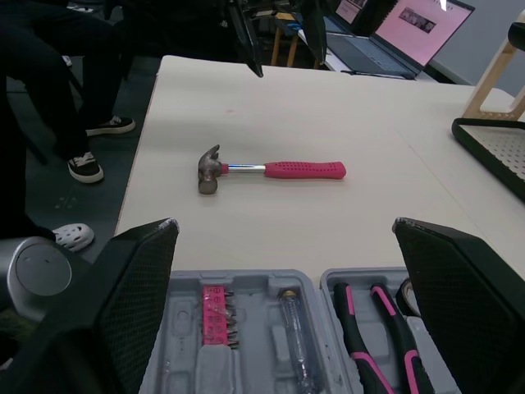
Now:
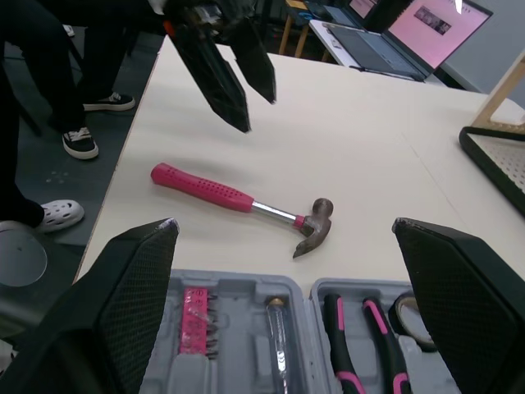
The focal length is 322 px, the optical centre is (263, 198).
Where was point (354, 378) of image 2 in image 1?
[368, 357]
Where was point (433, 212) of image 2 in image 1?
[432, 201]
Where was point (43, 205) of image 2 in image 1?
[54, 231]
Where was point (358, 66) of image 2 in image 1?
[350, 70]
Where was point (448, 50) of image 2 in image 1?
[435, 47]
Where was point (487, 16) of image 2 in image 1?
[470, 12]
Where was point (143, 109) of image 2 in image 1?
[147, 128]
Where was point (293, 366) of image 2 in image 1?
[309, 350]
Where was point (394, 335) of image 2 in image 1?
[402, 316]
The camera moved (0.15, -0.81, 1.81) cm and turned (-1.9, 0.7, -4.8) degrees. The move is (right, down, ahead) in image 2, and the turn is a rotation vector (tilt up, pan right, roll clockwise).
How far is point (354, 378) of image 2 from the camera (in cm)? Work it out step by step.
In image 1: (368, 357)
Lens distortion: small
Without the rotation = (368, 357) rotated by (1.9, -0.7, 4.8) degrees = (349, 351)
Disparity in y = 351 - 378 = -27 px
Pixels from centre = 351 - 198 = 153 px
Depth = (focal length * move down - pixels from centre * move ahead) / disparity = (322 * (-0.81) - 153 * 1.81) / (-27) = (-260.82 - 276.93) / (-27) = -537.75 / (-27) = 19.9 cm
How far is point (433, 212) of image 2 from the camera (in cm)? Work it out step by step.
In image 1: (432, 201)
Lens distortion: small
Without the rotation = (432, 201) rotated by (1.9, -0.7, 4.8) degrees = (427, 204)
Disparity in y = 204 - 212 = -8 px, too small to triangulate
Depth ~ 37.9 cm
